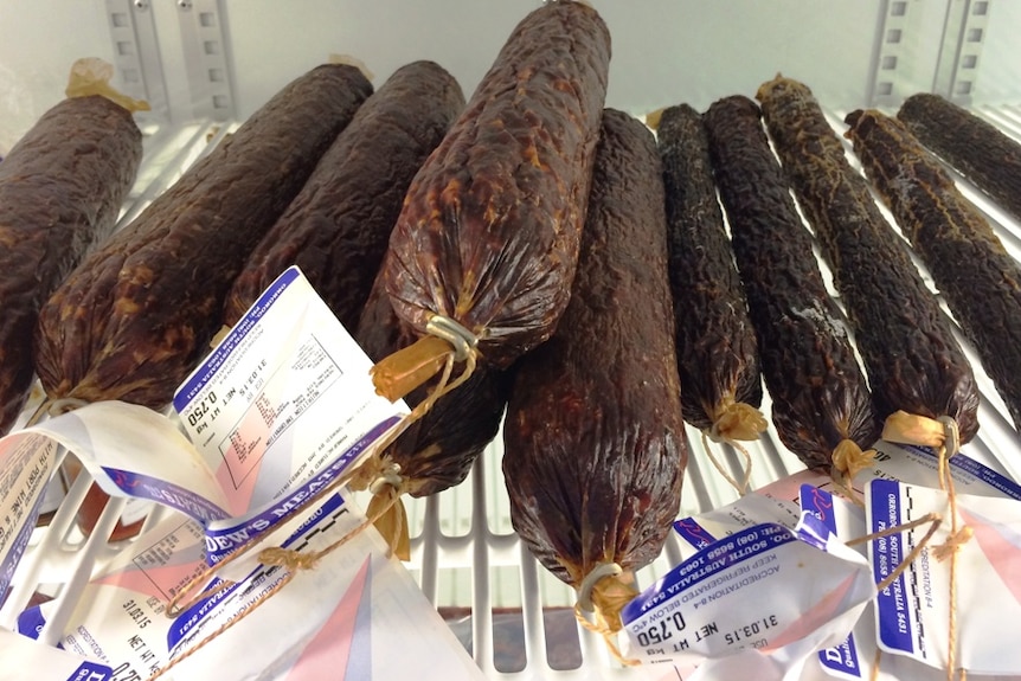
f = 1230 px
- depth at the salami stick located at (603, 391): 19.6 inches
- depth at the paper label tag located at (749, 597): 17.2 inches
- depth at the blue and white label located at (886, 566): 19.4 inches
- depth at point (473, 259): 18.3 inches
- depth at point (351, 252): 22.4 inches
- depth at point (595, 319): 21.1 inches
